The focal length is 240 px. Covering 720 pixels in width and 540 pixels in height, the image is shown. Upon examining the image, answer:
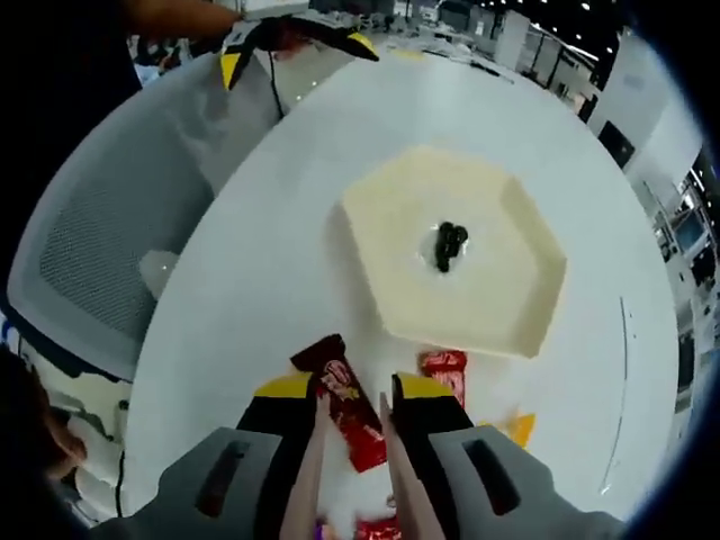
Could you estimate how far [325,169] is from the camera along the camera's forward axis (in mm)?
245

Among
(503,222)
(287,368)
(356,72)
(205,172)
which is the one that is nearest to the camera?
(287,368)

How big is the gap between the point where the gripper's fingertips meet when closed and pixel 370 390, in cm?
3.5

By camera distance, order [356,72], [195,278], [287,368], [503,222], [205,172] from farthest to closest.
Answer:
[356,72] → [205,172] → [503,222] → [195,278] → [287,368]

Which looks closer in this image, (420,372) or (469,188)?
(420,372)

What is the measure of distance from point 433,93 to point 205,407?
0.60 metres

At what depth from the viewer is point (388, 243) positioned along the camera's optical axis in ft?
0.64

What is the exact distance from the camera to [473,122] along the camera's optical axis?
12.95 inches

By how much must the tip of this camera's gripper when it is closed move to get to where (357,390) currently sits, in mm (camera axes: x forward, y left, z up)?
(11, 10, -21)

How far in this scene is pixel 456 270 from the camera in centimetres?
18.8

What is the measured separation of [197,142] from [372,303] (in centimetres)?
31.4

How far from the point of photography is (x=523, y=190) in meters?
0.20

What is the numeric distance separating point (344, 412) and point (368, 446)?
1.12 inches

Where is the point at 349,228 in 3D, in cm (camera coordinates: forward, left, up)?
(20.9, 0.6, 3.8)

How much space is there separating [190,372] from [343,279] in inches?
5.93

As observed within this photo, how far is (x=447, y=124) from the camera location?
0.31 m

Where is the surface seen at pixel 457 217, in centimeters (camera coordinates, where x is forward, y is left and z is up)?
(21.3, -9.9, 5.3)

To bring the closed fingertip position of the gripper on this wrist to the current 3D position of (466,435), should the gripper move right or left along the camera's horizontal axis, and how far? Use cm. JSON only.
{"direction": "right", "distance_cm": 2.3}

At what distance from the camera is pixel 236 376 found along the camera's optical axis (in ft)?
0.49

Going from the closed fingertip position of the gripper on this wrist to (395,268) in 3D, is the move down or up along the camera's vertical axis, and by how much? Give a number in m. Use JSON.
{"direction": "up", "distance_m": 0.058}

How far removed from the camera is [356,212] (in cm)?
18.8

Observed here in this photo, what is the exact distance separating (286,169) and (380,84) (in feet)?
1.09

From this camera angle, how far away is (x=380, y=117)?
30.6 cm

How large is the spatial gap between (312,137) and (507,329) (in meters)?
0.31

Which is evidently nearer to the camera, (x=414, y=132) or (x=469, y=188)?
(x=469, y=188)

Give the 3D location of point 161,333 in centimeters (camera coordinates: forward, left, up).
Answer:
(15.8, 17.6, -5.6)
